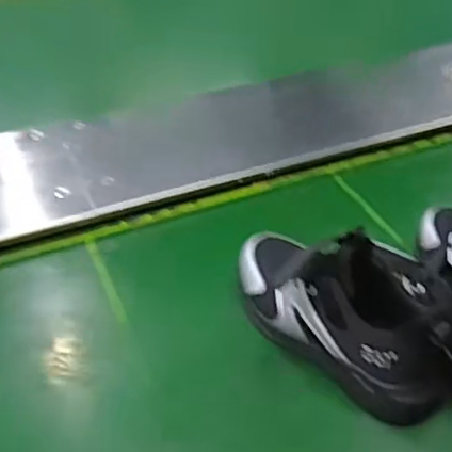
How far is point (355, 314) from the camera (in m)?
0.620
